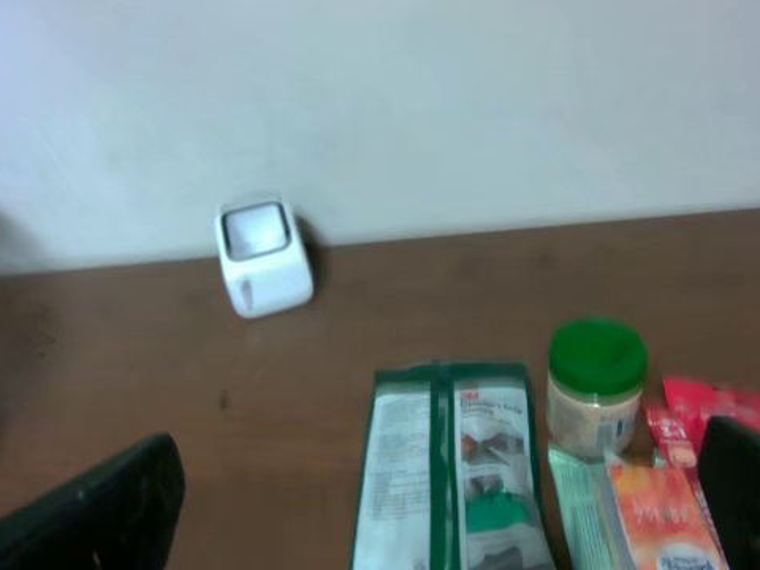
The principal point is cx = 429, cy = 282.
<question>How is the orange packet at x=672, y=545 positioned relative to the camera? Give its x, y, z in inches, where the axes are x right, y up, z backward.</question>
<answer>(5.2, -5.7, -11.0)</answer>
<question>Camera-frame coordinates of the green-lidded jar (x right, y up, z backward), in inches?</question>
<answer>(4.7, -1.8, -14.2)</answer>
